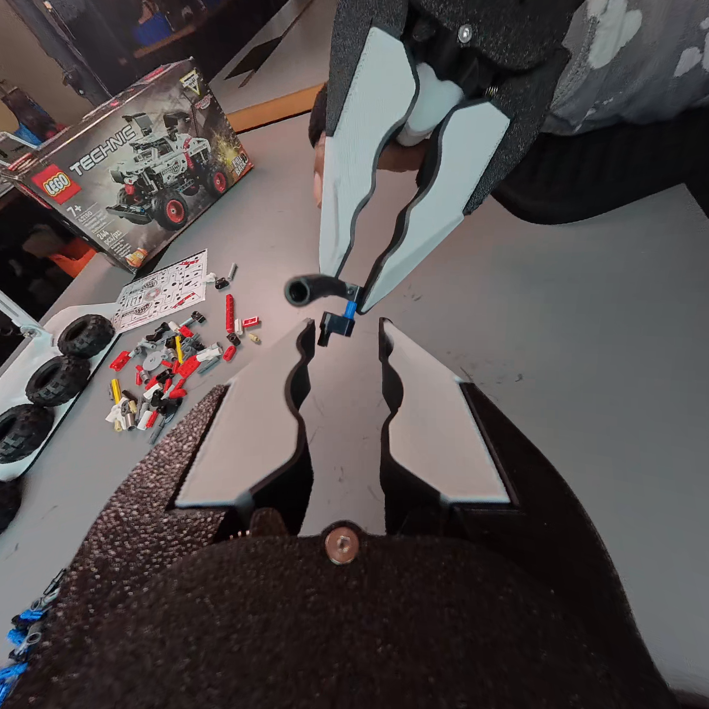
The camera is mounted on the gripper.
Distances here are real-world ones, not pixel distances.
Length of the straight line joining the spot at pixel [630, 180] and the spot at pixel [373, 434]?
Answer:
28.4 centimeters
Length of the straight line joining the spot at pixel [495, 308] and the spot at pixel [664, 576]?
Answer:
17.0 centimeters
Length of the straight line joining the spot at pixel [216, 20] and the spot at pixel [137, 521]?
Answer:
391.0 centimeters
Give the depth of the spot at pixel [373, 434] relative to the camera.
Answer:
20.6 centimeters
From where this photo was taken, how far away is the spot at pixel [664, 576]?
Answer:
13.3 centimeters
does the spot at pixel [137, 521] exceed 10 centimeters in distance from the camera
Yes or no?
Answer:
no
